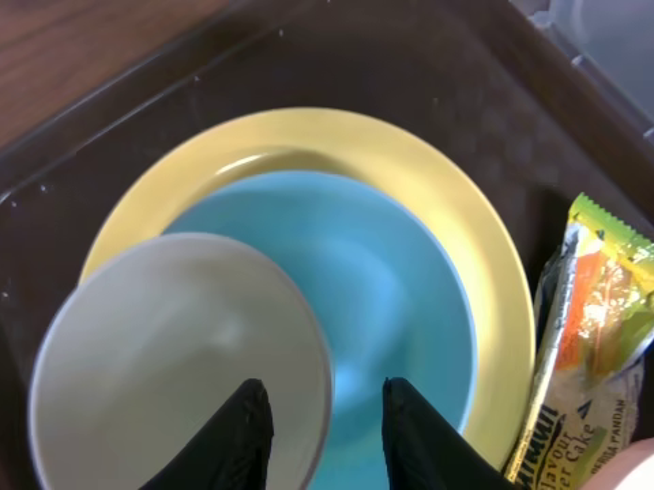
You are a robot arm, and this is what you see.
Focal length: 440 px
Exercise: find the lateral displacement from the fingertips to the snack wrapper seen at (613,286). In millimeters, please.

114 mm right

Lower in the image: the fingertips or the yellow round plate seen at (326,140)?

the fingertips

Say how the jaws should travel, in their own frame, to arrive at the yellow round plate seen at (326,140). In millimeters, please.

4 mm right, 27 mm up, 126 mm forward

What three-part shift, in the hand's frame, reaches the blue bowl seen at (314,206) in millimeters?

1 mm left, 13 mm up, 84 mm forward

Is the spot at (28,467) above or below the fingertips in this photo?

below

